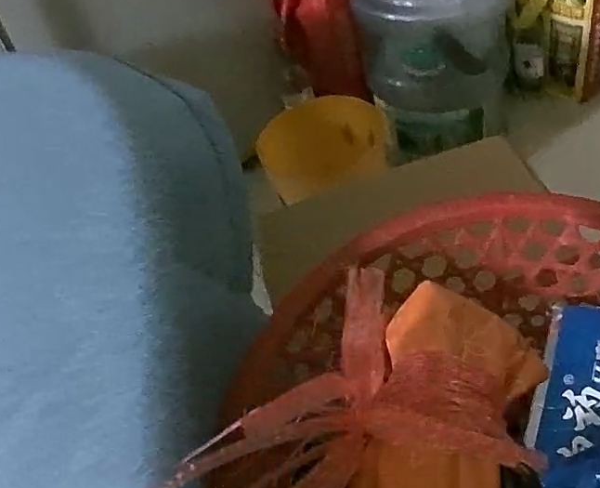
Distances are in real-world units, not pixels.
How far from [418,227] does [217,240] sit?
0.095 metres

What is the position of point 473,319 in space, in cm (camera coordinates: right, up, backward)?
(3.9, -1.7, -12.3)

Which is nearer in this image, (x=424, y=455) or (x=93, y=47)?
(x=424, y=455)

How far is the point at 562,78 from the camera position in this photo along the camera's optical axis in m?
1.060

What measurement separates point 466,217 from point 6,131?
0.275 m

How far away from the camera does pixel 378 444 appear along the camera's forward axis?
0.103m

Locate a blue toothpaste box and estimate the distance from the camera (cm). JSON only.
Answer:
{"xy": [596, 382], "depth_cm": 22.2}

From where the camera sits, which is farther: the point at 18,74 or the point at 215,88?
the point at 215,88

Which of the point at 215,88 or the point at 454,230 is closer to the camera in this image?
the point at 454,230

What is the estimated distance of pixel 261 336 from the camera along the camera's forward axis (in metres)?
0.229

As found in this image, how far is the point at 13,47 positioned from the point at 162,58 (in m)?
0.263

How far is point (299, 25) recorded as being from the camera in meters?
1.009

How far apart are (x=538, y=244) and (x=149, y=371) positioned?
7.39 inches

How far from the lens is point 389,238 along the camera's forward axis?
24.8 cm

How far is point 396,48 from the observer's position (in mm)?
859

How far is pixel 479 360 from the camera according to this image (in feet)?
0.387

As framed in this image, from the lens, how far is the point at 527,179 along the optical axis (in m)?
0.416

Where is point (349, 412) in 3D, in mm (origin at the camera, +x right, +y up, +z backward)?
(10, -34, -111)
